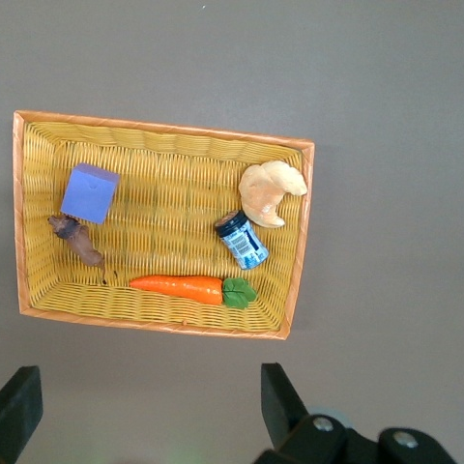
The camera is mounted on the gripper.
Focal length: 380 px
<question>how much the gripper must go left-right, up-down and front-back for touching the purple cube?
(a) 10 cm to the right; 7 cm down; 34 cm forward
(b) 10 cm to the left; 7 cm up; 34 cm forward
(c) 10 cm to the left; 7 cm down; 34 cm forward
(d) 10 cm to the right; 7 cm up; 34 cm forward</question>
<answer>b</answer>
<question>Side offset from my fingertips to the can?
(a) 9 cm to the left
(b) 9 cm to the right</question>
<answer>b</answer>
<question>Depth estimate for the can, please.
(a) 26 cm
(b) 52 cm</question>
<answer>b</answer>
